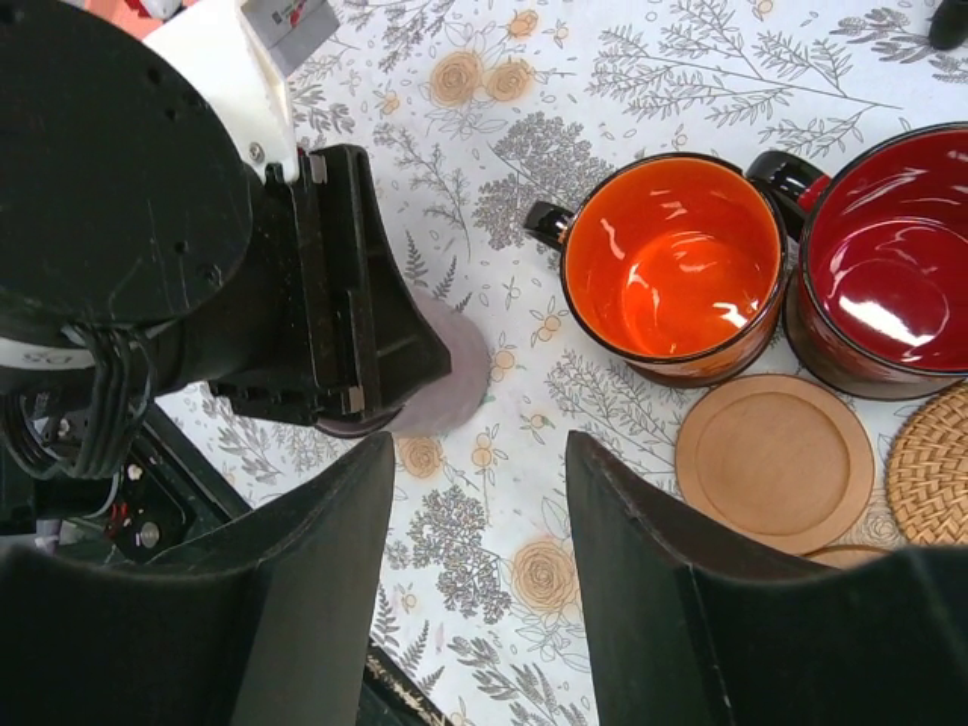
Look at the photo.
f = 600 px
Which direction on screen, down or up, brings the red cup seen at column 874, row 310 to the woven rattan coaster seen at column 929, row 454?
Down.
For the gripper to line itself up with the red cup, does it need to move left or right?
Right.
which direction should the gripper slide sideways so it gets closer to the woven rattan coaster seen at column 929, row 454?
Right.
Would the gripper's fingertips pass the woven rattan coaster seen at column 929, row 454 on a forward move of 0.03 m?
Nope.
